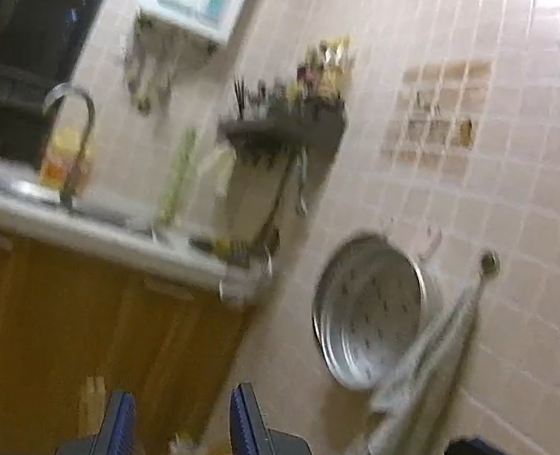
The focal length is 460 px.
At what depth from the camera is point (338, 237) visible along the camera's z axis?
110.2 cm

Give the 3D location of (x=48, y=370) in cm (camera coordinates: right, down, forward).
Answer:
(-62.8, 38.7, 110.3)

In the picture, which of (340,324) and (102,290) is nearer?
(340,324)

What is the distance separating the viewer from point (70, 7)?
4.909ft

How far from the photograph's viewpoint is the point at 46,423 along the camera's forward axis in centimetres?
112.8

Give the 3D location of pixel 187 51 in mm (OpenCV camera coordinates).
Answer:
(-319, -672, 1631)

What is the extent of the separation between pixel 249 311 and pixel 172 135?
78.4 cm

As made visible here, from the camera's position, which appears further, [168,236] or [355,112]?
[168,236]

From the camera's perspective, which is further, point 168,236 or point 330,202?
point 168,236

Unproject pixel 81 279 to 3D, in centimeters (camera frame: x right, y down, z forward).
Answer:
(-50.6, 12.9, 109.8)

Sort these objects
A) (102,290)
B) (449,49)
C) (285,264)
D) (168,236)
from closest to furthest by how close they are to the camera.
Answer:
(449,49) → (102,290) → (285,264) → (168,236)

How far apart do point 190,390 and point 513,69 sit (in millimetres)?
1189

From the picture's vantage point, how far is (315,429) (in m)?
0.919

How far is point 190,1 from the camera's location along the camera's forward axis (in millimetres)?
1515

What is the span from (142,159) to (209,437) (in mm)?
1032

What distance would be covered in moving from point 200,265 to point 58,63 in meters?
0.988

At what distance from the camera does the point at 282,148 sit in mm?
1332

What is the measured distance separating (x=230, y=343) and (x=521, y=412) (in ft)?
3.003

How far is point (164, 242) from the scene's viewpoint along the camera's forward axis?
4.473 feet

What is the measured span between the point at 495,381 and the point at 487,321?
0.314 feet

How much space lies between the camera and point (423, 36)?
3.331 ft

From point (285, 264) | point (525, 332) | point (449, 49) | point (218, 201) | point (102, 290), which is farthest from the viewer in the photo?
point (218, 201)

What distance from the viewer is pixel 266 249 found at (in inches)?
47.68
